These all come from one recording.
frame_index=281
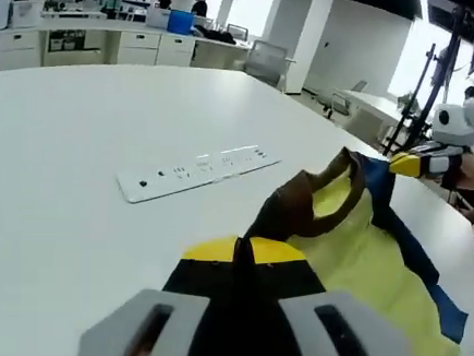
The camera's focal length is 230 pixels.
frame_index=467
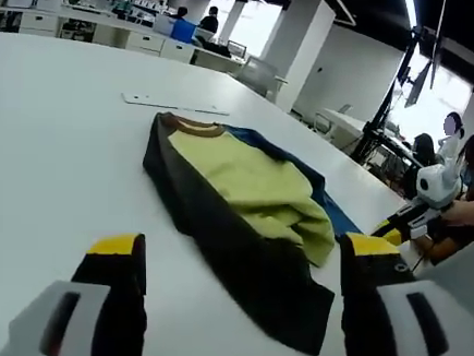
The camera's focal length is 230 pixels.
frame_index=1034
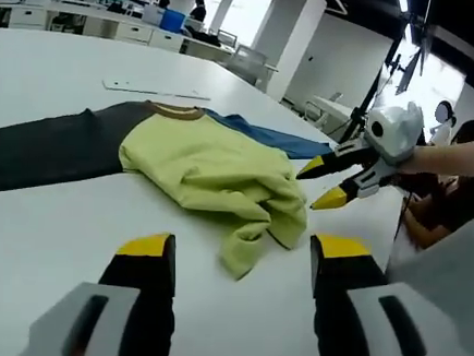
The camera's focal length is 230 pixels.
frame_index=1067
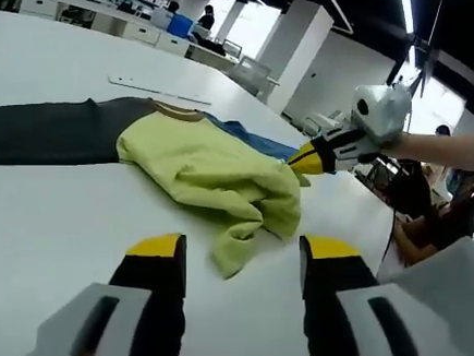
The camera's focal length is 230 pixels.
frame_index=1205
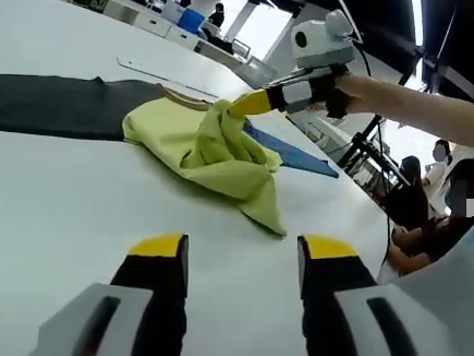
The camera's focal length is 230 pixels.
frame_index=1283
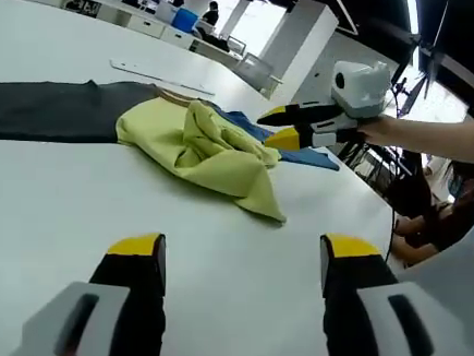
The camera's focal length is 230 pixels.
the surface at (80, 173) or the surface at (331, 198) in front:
The surface at (80, 173).
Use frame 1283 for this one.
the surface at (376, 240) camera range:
38.3 cm.
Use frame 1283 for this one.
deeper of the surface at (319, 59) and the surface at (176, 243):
The surface at (319, 59).
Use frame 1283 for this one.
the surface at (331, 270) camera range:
9.0 cm.
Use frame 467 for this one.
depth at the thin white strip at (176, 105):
51.1 cm.
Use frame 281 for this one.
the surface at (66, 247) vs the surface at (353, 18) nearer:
The surface at (66, 247).
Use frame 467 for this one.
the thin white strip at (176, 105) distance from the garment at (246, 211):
35.3 cm.
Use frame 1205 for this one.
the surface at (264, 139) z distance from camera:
51.9 cm.
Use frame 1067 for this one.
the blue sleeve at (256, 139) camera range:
53.8 cm.
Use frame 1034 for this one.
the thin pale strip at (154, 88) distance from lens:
49.5 cm.
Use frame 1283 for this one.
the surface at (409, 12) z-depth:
167.7 cm.
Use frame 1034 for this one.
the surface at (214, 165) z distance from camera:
33.2 cm.
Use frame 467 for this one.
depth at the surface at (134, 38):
177.9 cm.
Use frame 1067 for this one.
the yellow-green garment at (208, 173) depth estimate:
27.3 cm.
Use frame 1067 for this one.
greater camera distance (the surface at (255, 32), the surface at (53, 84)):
The surface at (255, 32).
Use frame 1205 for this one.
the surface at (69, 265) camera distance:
11.1 cm.
